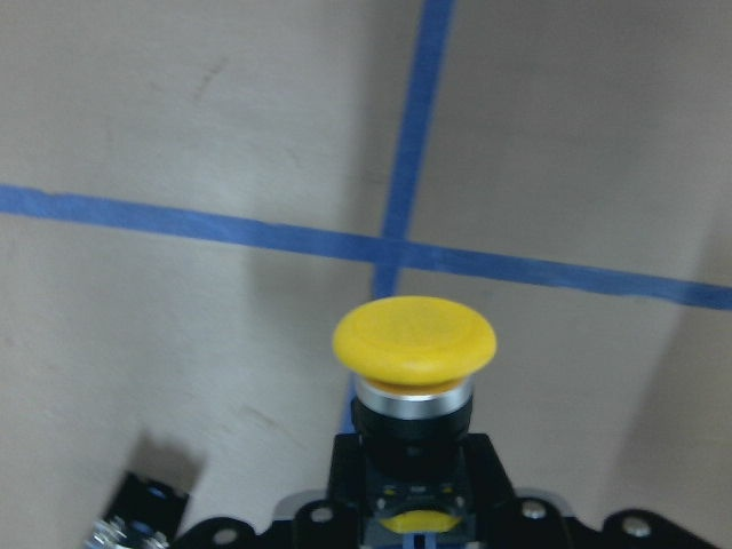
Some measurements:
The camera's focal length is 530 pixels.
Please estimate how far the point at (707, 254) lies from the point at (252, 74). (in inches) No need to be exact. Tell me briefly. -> They're about 7 inches apart.
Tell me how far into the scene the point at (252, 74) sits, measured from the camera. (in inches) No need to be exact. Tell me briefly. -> Close to 7 inches.
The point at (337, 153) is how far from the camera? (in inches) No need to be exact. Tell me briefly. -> Roughly 7 inches from the viewpoint.
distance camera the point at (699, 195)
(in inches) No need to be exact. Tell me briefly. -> It's roughly 8 inches from the lens.
